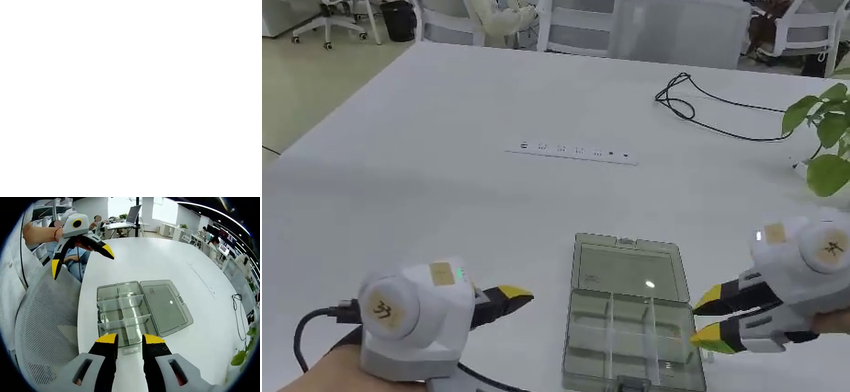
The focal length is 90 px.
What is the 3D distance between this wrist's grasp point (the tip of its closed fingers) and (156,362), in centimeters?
7.6

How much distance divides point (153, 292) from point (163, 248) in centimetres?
47.8

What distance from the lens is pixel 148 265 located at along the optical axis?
1.205ft

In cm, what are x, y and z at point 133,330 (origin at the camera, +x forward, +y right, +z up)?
(20.1, 0.9, -8.5)

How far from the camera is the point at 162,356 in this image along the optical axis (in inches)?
2.24

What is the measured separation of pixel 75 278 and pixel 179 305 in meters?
0.370

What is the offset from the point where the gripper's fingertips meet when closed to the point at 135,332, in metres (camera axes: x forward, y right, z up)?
(0.072, 0.008, -0.028)

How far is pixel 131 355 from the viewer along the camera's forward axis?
165 millimetres

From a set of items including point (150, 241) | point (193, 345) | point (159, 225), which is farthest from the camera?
point (159, 225)

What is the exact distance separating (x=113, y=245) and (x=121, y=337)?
55.8 centimetres

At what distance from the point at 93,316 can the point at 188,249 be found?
93.1 cm

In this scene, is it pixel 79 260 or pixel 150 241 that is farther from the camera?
pixel 79 260

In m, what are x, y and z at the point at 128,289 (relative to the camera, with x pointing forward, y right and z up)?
(0.251, -0.006, 0.021)

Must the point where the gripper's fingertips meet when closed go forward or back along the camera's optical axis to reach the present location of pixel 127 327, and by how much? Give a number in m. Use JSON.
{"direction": "forward", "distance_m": 0.080}

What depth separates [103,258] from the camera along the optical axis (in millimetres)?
405

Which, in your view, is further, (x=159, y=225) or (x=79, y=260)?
(x=159, y=225)

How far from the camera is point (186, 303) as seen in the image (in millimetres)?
250

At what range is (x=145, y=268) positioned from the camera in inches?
13.92

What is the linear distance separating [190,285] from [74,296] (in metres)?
0.465

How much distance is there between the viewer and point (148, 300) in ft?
0.727

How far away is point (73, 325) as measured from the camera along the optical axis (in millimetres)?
207

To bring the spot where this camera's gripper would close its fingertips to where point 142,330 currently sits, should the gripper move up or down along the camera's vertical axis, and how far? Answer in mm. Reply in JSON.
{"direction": "down", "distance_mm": 24}

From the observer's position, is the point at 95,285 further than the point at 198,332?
Yes

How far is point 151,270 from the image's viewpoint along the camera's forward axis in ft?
1.124

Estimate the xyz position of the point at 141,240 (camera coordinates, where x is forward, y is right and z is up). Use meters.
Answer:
(0.600, 0.090, 0.464)

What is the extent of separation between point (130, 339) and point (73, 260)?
1072 millimetres

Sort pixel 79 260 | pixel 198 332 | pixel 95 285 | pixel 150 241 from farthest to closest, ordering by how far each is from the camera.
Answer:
pixel 79 260
pixel 150 241
pixel 95 285
pixel 198 332
